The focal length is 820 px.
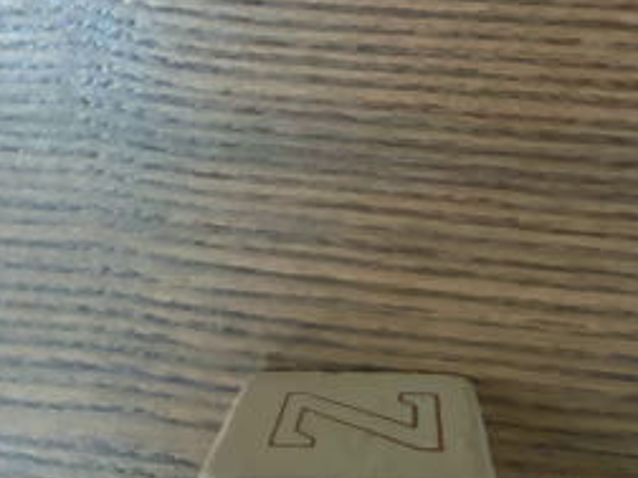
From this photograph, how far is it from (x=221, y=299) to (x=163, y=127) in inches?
0.96

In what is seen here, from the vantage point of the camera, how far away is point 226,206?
0.110 metres

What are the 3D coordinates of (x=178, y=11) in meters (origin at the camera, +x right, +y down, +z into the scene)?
(-0.018, -0.029, 0.106)

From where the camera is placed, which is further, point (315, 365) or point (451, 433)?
point (315, 365)

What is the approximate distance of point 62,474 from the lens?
0.402 ft

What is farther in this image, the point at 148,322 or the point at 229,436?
the point at 148,322

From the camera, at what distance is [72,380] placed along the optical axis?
0.119 metres

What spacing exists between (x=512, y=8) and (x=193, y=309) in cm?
5.8

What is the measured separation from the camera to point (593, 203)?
102 mm

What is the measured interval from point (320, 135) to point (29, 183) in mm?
41

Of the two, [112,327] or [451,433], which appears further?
[112,327]

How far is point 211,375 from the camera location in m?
0.115

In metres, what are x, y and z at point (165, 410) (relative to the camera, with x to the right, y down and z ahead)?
(-0.022, 0.024, 0.118)

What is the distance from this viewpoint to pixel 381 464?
8.6cm

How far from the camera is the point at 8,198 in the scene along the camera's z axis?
115 mm

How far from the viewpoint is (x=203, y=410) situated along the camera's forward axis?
0.383ft

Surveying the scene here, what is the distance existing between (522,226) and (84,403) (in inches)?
2.63

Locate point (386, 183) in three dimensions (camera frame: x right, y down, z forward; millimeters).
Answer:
(9, -7, 106)

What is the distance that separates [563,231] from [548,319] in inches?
0.47

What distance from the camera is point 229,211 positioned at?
0.110 m

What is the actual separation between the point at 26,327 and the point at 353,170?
0.052 meters
